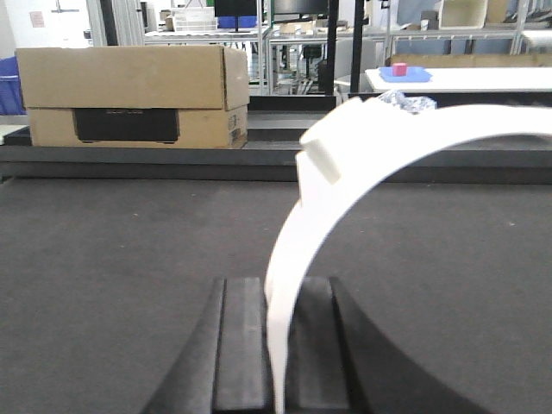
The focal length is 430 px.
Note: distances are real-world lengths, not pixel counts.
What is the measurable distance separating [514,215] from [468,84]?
1.387m

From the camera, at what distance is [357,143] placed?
0.336ft

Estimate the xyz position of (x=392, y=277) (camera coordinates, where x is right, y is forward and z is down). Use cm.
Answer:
(17.3, 63.2, 12.4)

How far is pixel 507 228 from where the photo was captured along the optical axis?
74.9 cm

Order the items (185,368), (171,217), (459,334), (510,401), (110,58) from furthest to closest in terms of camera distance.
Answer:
(110,58), (171,217), (459,334), (510,401), (185,368)

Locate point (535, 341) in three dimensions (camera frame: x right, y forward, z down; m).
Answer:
(0.308, 0.511, 0.177)

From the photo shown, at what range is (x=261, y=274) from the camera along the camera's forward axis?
645 millimetres

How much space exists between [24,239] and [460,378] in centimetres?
72.1

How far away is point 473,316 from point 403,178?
16.47 inches

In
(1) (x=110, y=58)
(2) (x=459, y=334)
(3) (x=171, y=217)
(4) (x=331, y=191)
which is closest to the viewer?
(4) (x=331, y=191)

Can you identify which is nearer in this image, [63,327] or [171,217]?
[63,327]

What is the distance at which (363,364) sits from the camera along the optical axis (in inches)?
3.06

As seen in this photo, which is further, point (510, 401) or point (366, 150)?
point (510, 401)

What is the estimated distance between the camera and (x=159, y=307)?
587 mm

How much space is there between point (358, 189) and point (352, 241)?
2.105 ft

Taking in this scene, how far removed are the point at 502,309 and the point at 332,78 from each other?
142.2 cm

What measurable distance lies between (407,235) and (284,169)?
32.1cm

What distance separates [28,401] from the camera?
454mm

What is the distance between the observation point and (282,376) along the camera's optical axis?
3.28 inches

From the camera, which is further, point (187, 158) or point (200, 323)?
point (187, 158)

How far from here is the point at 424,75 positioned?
2.132m

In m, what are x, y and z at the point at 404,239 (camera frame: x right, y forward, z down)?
(0.217, 0.723, 0.078)

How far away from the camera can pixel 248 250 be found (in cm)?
70.9
